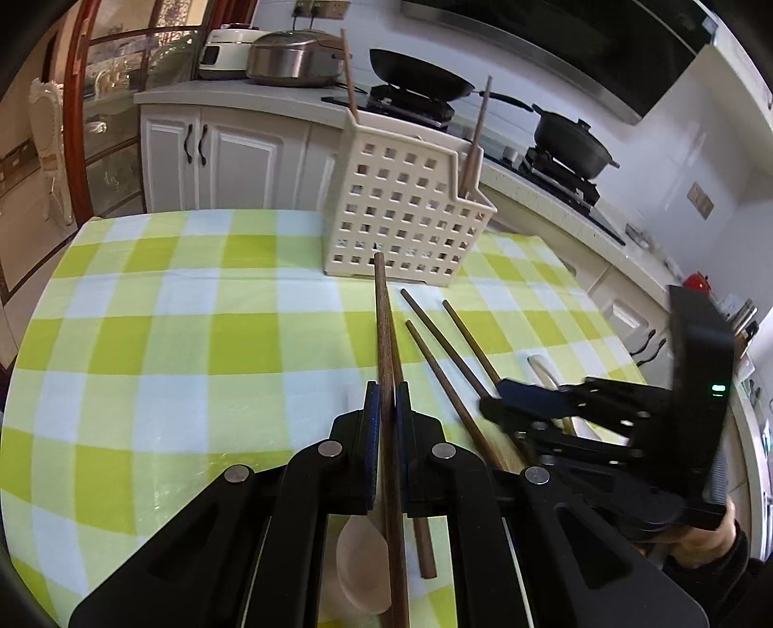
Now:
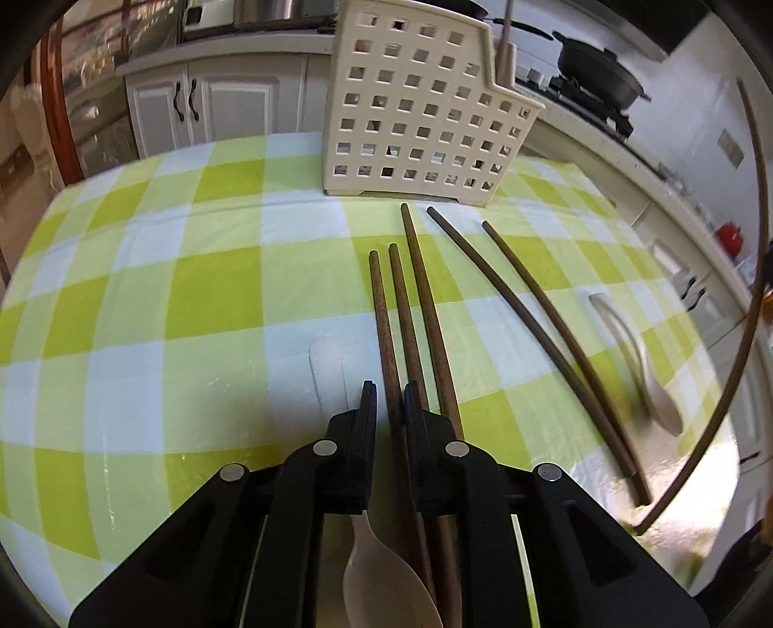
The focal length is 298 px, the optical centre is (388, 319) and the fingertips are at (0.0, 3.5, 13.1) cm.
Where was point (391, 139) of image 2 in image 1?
[377, 238]
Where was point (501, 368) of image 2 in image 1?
[446, 416]
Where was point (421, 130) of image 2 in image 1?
[399, 232]
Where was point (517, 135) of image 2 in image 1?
[474, 233]
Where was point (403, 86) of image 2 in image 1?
[389, 200]
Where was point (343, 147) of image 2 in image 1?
[341, 242]
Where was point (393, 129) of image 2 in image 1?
[379, 231]
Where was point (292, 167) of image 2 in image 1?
[298, 246]
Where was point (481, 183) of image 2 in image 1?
[444, 270]
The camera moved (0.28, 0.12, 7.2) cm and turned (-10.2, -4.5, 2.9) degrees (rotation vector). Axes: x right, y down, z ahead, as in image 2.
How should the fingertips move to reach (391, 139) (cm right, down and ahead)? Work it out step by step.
Match in image 1: (377, 238)
Lens distortion: too large to triangulate
Estimated depth ≈ 17.0 cm
Right of the camera ≈ 0.1 cm
Down from the camera ≈ -11.8 cm
Offset = (right, down, depth) - fingertips = (0.1, -11.8, 17.0) - (0.0, 3.5, 13.1) = (0.1, -15.3, 3.9) cm
Between the fingers? no
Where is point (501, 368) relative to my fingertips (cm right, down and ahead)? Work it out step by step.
Match in image 1: (446, 416)
Lens distortion: too large to triangulate
Estimated depth ≈ 15.2 cm
Right of the camera ≈ 6.1 cm
Down from the camera ≈ 2.7 cm
Offset = (right, down, depth) - fingertips = (6.1, 2.7, 15.2) - (0.0, 3.5, 13.1) = (6.1, -0.8, 2.1) cm
Between the fingers? no
